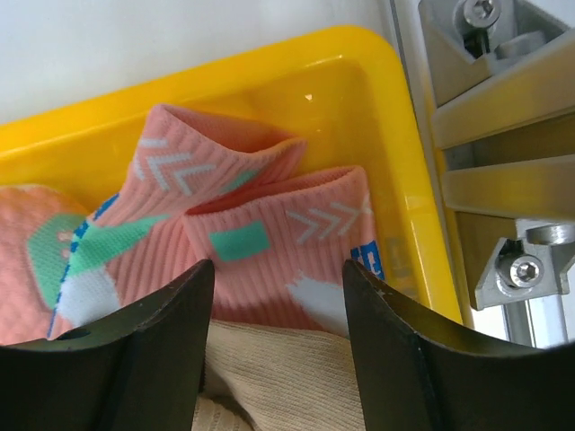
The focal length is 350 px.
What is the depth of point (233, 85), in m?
0.116
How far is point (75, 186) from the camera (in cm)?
15.3
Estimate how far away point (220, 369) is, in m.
0.156
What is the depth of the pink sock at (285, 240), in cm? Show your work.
Real size ≈ 6.4 cm
Opposite edges: (271, 184), (307, 328)
Apparent size = √((307 - 271)² + (328 - 184)²) = 148 px
Depth = focal length × real size / apparent size = 350 × 6.4 / 148 = 15.1 cm
